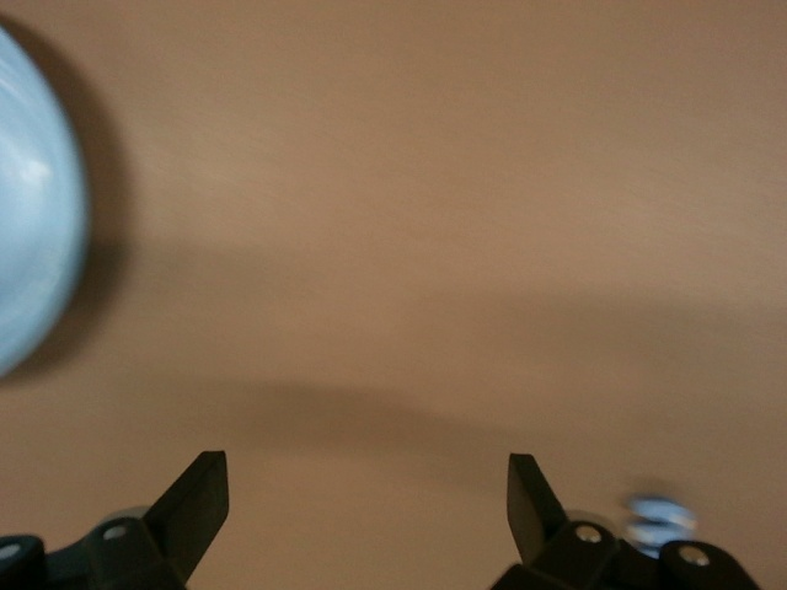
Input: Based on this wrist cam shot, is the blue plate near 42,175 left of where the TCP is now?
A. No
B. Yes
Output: B
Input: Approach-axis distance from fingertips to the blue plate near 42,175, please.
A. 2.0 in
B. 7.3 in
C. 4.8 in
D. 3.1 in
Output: D
